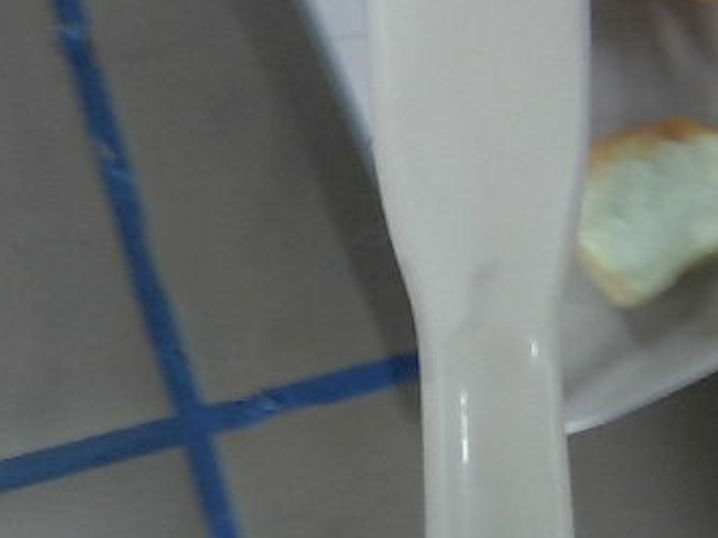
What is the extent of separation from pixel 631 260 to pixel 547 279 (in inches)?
6.57

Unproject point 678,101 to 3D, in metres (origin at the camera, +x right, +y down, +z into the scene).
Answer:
(0.110, -0.058, 0.341)

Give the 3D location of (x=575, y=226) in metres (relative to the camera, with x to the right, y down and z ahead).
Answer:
(0.037, -0.007, 0.168)

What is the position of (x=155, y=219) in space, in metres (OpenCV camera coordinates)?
(-0.067, -0.016, 0.334)

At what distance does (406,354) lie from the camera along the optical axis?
0.33 meters

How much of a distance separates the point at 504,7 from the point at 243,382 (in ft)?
0.63

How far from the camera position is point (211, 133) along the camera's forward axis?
338 mm

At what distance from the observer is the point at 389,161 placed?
0.557 ft

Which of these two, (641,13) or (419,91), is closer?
(419,91)

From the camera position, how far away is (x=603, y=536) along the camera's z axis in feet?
1.07

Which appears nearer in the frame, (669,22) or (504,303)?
(504,303)

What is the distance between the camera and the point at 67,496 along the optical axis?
0.33 metres

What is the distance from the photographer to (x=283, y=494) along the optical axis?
32.5 centimetres

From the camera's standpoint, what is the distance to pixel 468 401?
0.511 ft

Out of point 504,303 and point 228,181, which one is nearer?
point 504,303

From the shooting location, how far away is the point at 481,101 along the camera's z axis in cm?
16.7

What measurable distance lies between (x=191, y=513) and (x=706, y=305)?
0.18 m

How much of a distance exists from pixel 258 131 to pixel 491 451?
206 mm

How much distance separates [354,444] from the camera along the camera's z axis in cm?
32.8
